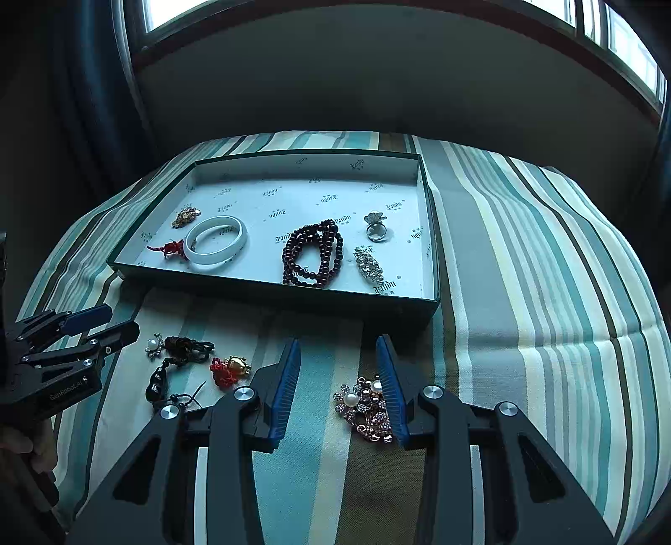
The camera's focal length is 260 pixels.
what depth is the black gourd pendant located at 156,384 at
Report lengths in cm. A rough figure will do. Depth: 14 cm.
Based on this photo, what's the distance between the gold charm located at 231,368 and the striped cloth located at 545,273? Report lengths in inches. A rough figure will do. It comes to 12 in.
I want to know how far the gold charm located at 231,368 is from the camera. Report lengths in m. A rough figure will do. That's 0.16 m.
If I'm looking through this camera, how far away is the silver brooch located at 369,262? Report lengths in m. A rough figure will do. The camera is 0.20 m from the silver brooch located at 369,262.
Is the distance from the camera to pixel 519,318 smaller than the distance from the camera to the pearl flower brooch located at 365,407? No
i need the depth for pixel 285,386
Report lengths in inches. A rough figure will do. Estimated at 4 in.
